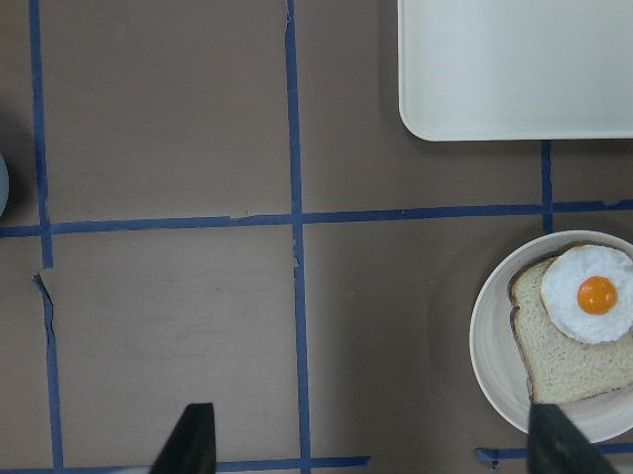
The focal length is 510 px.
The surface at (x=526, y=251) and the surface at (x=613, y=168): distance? 4.8in
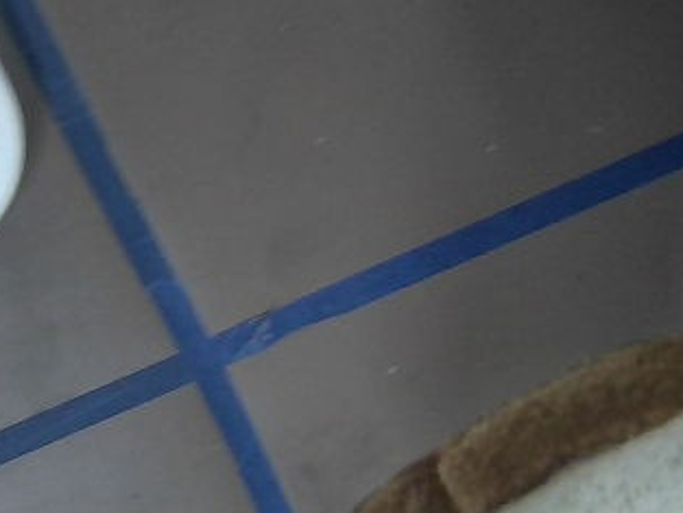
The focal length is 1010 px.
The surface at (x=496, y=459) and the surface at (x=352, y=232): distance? 5.6in
